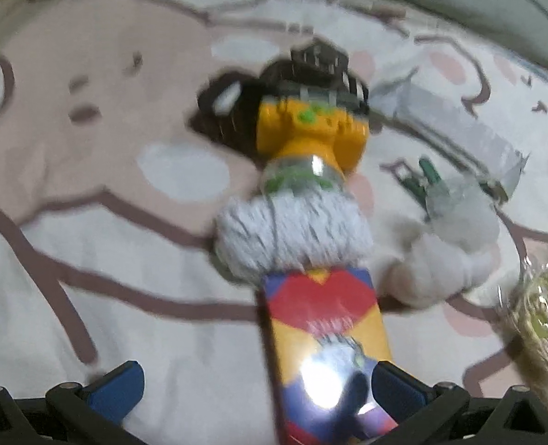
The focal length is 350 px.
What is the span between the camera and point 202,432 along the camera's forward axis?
0.139 meters

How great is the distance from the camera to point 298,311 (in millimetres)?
166

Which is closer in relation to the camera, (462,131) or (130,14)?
(462,131)

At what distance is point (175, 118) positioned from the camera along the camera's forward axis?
0.249m

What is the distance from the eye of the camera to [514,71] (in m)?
0.339

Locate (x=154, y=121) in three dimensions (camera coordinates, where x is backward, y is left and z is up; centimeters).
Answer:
(-24.1, 8.7, 7.9)

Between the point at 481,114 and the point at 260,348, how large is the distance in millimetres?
319

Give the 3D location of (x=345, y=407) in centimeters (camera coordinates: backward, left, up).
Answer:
(-14.2, -3.5, -8.5)

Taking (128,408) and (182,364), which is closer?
(128,408)

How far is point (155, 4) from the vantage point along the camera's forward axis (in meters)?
0.329

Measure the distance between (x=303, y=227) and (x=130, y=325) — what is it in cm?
10.1

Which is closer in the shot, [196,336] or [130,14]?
[196,336]

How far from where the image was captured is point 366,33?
33.5 cm

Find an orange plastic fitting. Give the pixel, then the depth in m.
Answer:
(311, 136), 0.207 m

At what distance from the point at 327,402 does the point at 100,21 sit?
410 millimetres

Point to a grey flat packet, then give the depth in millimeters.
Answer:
(457, 127), 263 millimeters

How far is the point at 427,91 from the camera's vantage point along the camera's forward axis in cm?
29.4

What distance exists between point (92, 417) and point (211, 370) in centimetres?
9.3

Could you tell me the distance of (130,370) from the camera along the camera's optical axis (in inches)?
4.59
